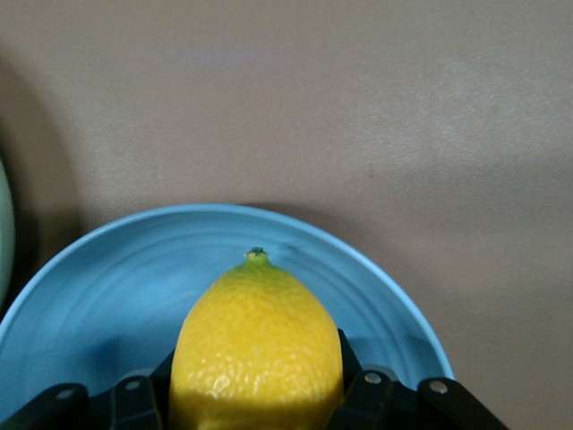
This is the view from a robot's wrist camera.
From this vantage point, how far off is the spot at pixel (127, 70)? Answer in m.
About 0.150 metres.

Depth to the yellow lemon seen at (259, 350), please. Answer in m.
About 0.099 metres.

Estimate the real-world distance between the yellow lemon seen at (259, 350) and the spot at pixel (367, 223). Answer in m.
About 0.076 metres.

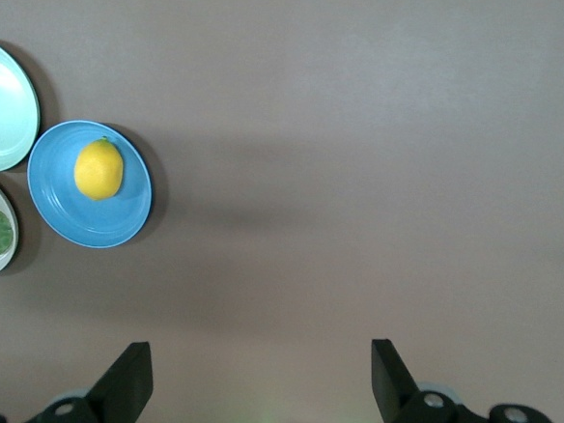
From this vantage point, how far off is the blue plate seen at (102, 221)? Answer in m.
About 0.595 metres.

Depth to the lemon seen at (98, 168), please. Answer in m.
About 0.519 metres.

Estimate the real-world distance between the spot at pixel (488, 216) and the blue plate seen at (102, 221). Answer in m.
About 0.583 metres.

